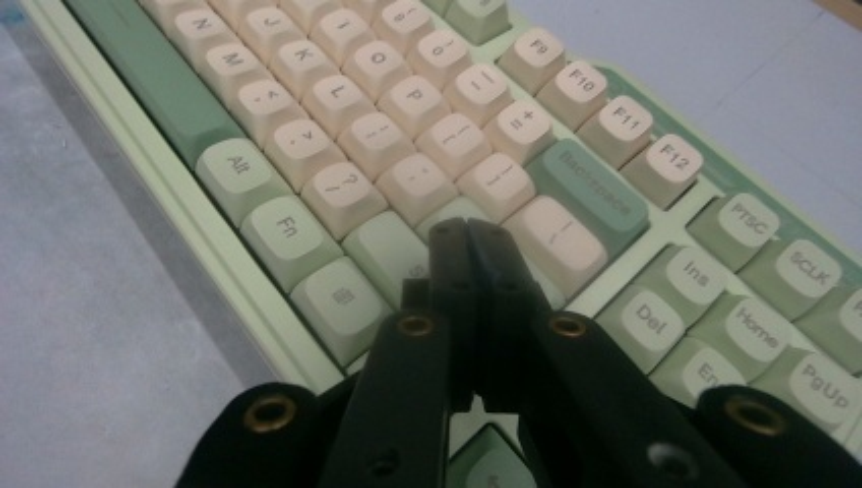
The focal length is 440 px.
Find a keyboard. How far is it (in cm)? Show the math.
Position in the image: (336, 92)
Edges: (135, 162), (843, 248)
Span in pixels = sqrt((843 - 135)^2 + (248 - 162)^2) = 713 px
True span ≈ 21.2 cm
Distance from the camera = focal length * true span / span in pixels = 440 * 21.2 / 713 = 13.1 cm
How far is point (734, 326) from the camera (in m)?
0.11
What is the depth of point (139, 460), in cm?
10.6
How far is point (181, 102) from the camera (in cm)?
12.5
